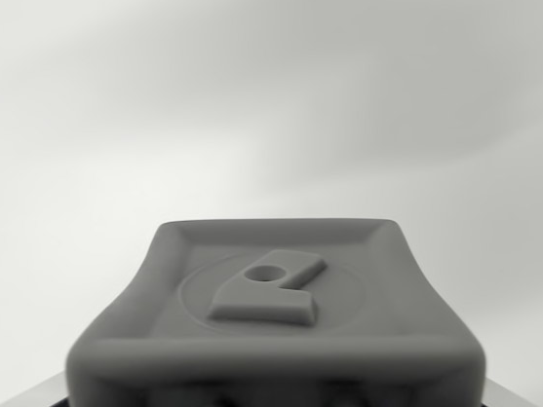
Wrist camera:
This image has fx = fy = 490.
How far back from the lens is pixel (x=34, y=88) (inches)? Its depth is about 9 inches.
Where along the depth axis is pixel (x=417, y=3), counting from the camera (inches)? 8 inches.
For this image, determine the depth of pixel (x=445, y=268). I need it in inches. It's about 10 inches away.
